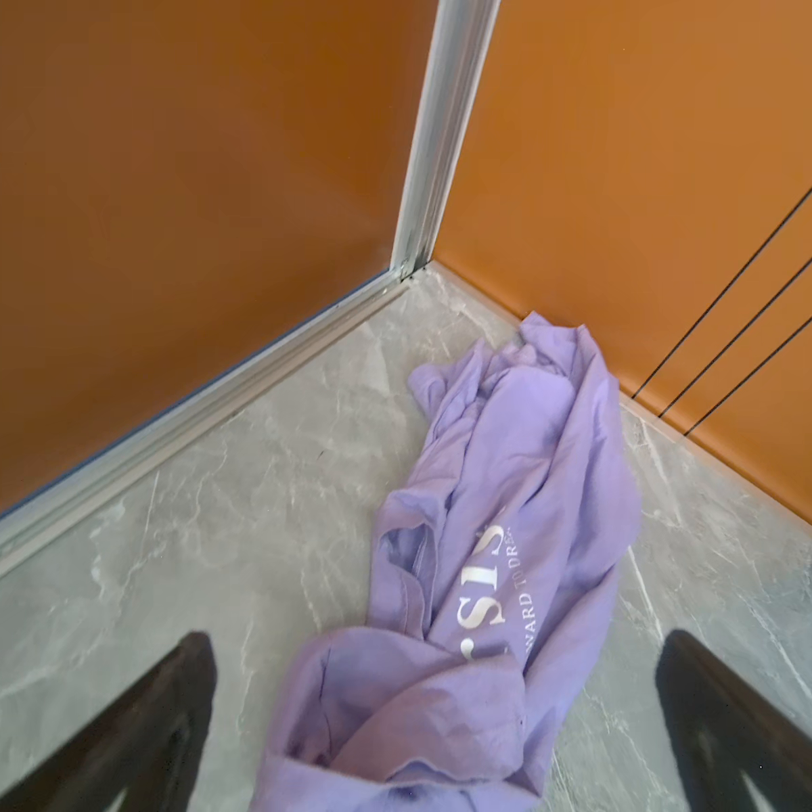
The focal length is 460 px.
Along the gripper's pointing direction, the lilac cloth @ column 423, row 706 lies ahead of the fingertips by 100 millimeters.
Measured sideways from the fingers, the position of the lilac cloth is 10 millimeters to the left.
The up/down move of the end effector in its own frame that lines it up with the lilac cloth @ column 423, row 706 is 179 millimeters down.
